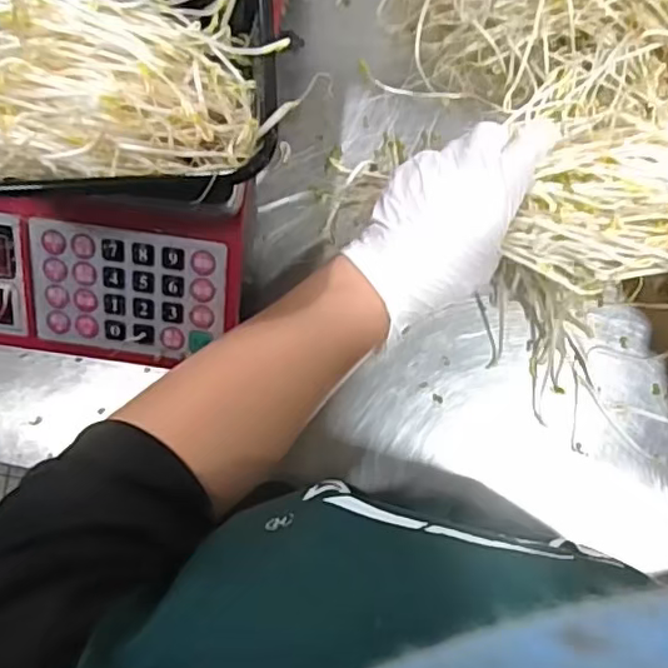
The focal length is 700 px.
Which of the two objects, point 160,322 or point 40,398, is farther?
point 40,398

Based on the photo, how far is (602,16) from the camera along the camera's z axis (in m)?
0.455

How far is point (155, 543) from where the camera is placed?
286 millimetres

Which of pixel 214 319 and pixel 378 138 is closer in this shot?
pixel 214 319

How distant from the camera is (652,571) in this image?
449 millimetres

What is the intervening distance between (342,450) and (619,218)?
226 millimetres

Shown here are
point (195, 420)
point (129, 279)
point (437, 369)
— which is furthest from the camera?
point (437, 369)

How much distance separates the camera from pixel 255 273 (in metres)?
0.476

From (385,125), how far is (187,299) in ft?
0.622

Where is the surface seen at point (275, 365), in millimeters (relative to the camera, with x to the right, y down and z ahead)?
(-29, 17, 356)

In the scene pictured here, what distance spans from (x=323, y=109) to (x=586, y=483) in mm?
312

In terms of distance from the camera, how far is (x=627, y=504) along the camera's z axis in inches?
17.74

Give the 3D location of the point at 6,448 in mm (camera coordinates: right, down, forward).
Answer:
(-219, 77, 476)

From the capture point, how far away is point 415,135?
1.601 feet

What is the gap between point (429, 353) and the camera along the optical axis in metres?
0.467

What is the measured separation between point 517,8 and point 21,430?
1.442 feet

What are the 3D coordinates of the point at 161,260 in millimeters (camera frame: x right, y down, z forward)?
(-101, -43, 415)

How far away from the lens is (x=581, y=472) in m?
0.452

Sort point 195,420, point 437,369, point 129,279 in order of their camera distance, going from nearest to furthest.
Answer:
point 195,420 → point 129,279 → point 437,369

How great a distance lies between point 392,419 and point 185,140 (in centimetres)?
22.5

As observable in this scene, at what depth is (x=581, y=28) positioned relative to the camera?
0.462m

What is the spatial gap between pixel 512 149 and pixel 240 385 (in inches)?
7.40

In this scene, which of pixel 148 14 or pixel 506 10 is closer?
pixel 148 14
